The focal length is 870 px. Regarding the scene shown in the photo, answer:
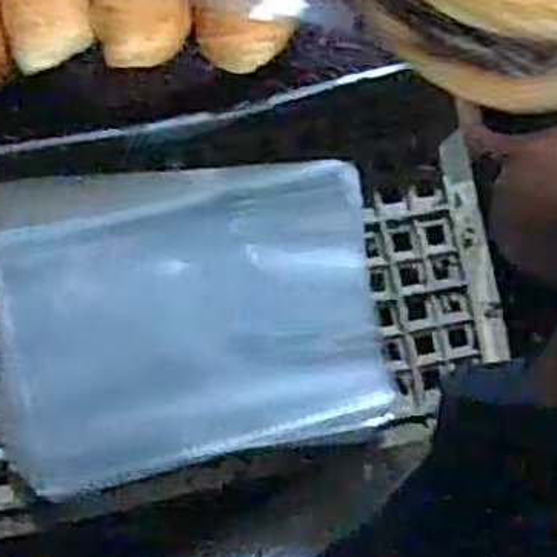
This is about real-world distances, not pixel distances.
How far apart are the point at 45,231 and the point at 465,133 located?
0.862 feet

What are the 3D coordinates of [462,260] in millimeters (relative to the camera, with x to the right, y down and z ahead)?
(116, -11, 542)

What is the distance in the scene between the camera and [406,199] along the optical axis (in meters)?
0.540

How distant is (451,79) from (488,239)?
0.314 metres

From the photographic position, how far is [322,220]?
50.7 centimetres

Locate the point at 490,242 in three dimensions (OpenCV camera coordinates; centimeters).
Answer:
(13.4, -2.3, 54.1)

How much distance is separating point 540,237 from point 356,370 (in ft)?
0.464

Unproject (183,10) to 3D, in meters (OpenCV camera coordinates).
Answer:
(-0.047, -0.135, 0.444)

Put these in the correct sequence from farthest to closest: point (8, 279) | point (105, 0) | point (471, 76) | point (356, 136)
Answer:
point (356, 136)
point (8, 279)
point (105, 0)
point (471, 76)

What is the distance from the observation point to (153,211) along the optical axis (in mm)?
505

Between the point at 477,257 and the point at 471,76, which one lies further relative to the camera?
the point at 477,257

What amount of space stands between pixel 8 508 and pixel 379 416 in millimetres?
219

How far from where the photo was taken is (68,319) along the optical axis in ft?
1.614

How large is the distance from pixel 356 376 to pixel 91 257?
0.165m

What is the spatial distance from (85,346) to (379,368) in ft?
0.548

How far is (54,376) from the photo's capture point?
19.19 inches

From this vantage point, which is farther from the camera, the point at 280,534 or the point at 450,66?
the point at 280,534

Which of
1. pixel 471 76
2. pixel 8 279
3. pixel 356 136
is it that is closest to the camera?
pixel 471 76

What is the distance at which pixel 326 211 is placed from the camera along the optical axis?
1.668 feet

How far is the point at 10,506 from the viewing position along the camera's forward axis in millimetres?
505

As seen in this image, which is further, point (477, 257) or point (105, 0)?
point (477, 257)

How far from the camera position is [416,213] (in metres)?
0.540

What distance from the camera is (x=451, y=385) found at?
520 millimetres
